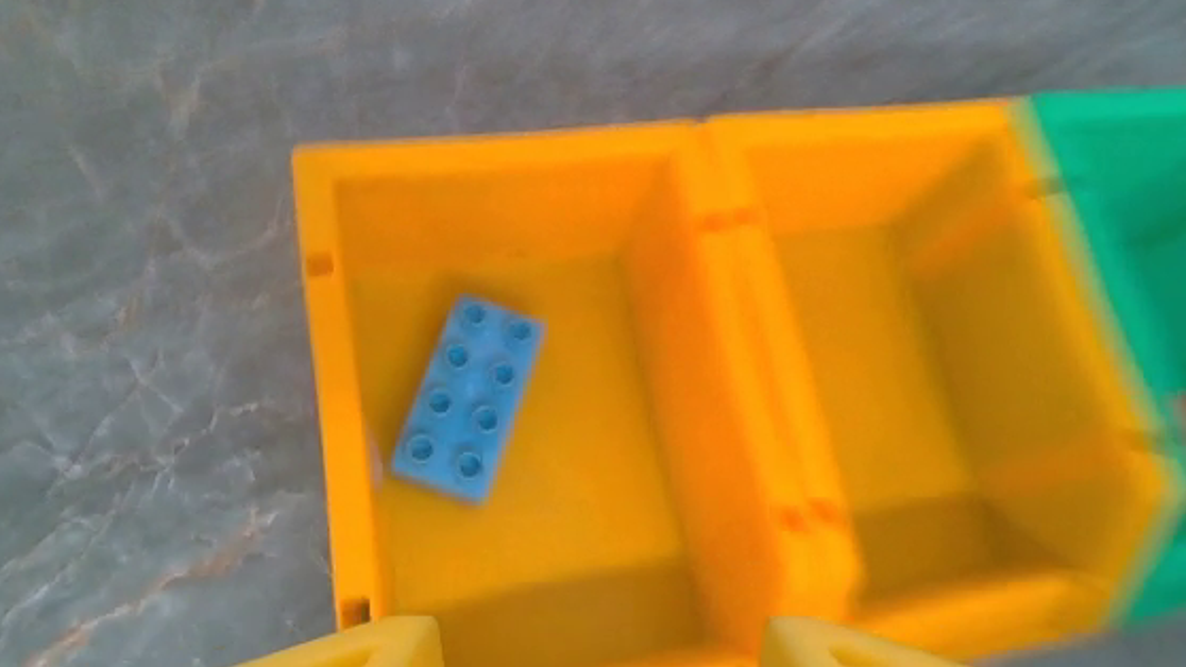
Suppose a life-size photo of the blue brick at (455,434) is scaled to the real-world size of the orange bin at (602,597). Does it get reduced?
A) yes
B) no

B

Suppose a life-size photo of the blue brick at (455,434) is scaled to the real-world size of the orange bin at (602,597). Does it get enlarged?
A) yes
B) no

A

